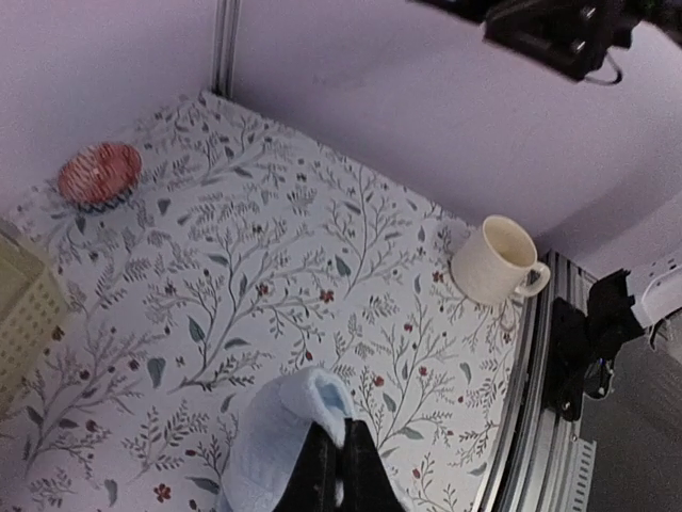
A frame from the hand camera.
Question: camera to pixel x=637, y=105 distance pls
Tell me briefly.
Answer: Relative to the camera, pixel x=637, y=105 sits at a depth of 37.3 cm.

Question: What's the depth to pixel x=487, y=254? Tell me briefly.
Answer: Measured from the camera, pixel x=487, y=254 is 42.6 cm away.

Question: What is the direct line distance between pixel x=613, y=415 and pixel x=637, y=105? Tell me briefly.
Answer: As the crow flies, pixel x=613, y=415 to pixel x=637, y=105 is 46.1 cm.

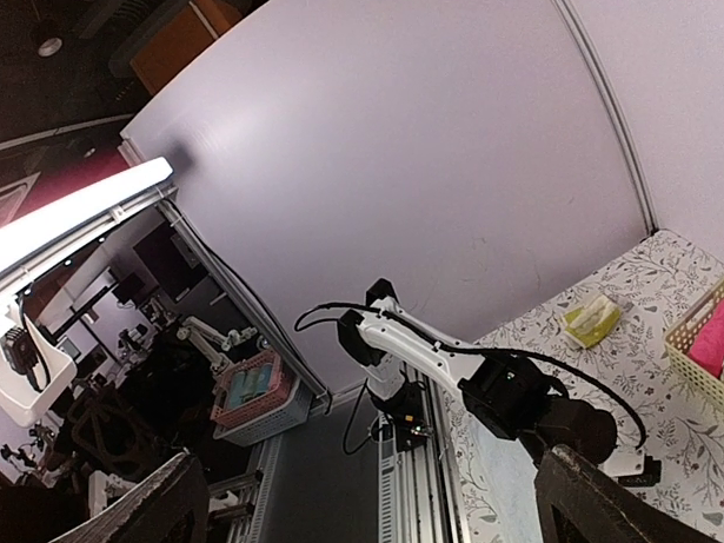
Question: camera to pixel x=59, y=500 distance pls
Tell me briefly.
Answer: Relative to the camera, pixel x=59, y=500 sits at a depth of 79.6 cm.

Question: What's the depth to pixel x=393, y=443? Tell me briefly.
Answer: Measured from the camera, pixel x=393, y=443 is 83.7 cm away.

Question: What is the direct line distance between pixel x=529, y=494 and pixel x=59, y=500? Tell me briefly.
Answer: As the crow flies, pixel x=529, y=494 to pixel x=59, y=500 is 120.9 cm.

